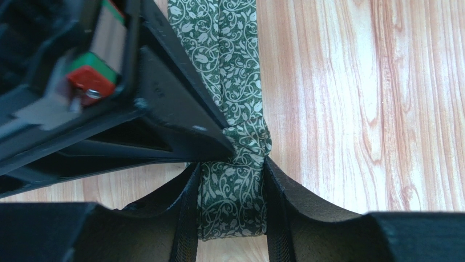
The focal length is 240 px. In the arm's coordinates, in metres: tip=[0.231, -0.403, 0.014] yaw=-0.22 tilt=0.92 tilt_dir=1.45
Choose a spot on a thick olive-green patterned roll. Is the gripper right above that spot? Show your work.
Thick olive-green patterned roll: at (213, 24)
Spot straight below the gripper: (234, 163)
Error right in the image ~ -0.011 m
Error up in the image ~ 0.083 m
Image right, in the arm's axes = (cos(yaw), sin(yaw)) = (cos(-0.22), sin(-0.22)) = (0.976, -0.218)
Image up, in the arm's axes = (-sin(yaw), cos(yaw)) = (0.218, 0.976)
Move = error right * image right + error up * image up = -0.011 * (0.976, -0.218) + 0.083 * (0.218, 0.976) = (0.007, 0.083) m
New position = tip + move = (0.231, -0.403) + (0.007, 0.083) = (0.238, -0.320) m
Distance to move = sqrt(0.007**2 + 0.083**2) = 0.083 m
Lined up (within 0.02 m)? 0.083 >= 0.02, so no
